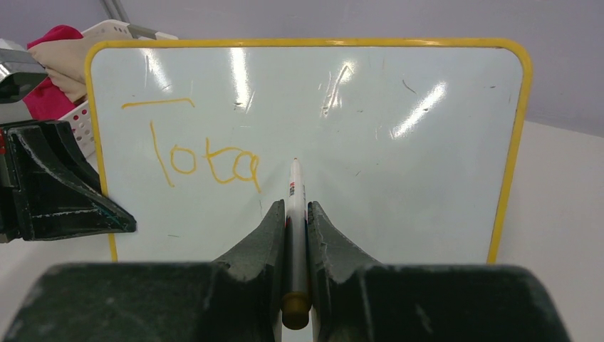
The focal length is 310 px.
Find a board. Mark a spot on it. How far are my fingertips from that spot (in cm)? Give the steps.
Where the fingertips would meet: pixel (297, 206), depth ≈ 15.0 cm
Board: pixel (393, 112), depth ≈ 23.0 cm
Forward = object depth − fingertip depth = 23.0 − 15.0 = 8.0 cm
Right of the fingertips ≈ 7.1 cm
Down from the fingertips ≈ -6.2 cm
Total distance = √(forward² + right² + down²) = √(8.0² + 7.1² + (-6.2)²) = 12.4 cm
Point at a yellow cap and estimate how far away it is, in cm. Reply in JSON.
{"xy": [294, 301], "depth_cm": 8.8}
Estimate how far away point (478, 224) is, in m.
0.237
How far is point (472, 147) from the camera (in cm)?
22.4
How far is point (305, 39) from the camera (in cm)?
22.6
